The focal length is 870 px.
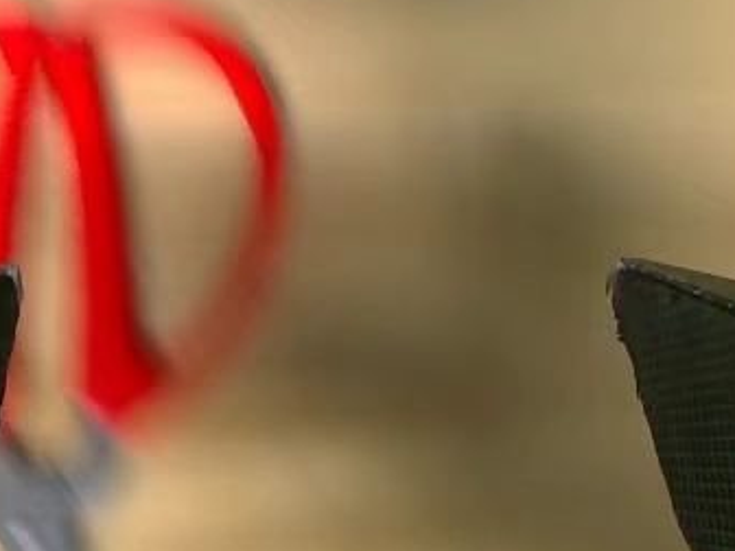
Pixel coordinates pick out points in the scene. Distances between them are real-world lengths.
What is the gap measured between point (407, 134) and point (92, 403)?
82 mm

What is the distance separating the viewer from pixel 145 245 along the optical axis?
0.535 ft

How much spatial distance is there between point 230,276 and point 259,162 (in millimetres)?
25

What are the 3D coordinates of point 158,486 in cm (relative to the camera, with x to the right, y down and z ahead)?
(-3.7, 3.7, 15.1)

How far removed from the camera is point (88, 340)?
0.155 meters

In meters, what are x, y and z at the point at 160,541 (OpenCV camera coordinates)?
(-0.036, 0.046, 0.149)

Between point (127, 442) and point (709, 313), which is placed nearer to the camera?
point (709, 313)

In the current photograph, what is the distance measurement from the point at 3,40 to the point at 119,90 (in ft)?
0.089

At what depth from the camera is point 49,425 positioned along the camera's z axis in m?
0.150

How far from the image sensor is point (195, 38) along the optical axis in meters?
0.177

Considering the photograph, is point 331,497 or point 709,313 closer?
point 709,313

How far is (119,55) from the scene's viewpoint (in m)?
0.173

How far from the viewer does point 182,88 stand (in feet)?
0.570

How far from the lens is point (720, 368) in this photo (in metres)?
0.086

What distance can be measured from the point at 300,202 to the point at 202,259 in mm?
23

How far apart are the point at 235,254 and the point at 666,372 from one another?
90 millimetres

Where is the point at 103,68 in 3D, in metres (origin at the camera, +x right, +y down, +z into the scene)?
(-0.055, -0.043, 0.172)

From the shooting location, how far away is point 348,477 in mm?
155

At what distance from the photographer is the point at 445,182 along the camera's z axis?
0.177 metres

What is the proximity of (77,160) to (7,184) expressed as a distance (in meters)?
0.014
